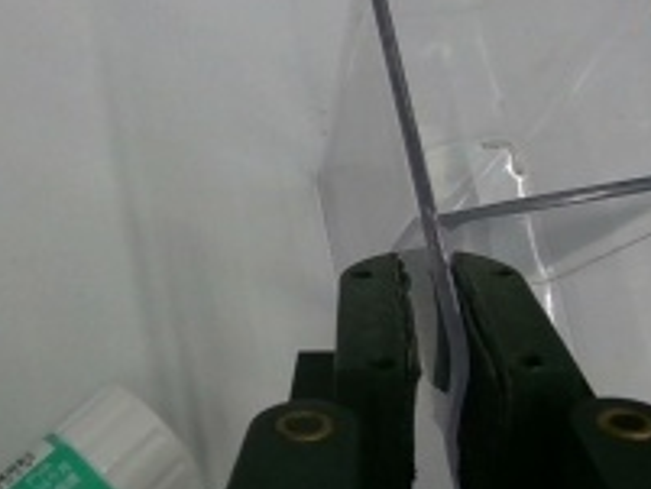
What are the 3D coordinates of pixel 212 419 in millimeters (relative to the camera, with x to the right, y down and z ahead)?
(-26, 40, 162)

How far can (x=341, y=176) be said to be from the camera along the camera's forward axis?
17.1 cm

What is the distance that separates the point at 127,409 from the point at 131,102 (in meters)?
0.078

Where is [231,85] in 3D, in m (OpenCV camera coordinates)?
(-0.024, -0.042, 0.189)

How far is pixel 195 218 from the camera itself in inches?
6.85

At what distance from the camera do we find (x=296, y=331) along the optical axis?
17.7cm

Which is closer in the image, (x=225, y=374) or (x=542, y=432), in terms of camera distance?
(x=542, y=432)

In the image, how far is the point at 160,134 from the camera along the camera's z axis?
0.176 metres

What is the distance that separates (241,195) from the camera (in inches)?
7.13

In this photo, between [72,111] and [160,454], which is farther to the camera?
[72,111]

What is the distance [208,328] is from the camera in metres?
0.167

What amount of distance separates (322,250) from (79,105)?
69mm

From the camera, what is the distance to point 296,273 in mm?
181

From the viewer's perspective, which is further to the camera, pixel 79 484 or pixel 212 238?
pixel 212 238

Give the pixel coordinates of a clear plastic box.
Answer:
[584,76]

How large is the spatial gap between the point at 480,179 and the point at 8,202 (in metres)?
0.123

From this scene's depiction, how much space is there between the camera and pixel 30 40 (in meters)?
0.169

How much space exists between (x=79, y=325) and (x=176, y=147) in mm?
50
